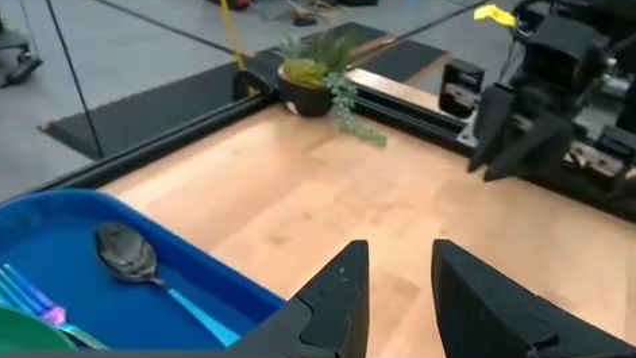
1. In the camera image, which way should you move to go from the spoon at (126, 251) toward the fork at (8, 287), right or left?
Left.
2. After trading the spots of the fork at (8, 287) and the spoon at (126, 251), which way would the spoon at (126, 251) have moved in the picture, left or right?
Left.
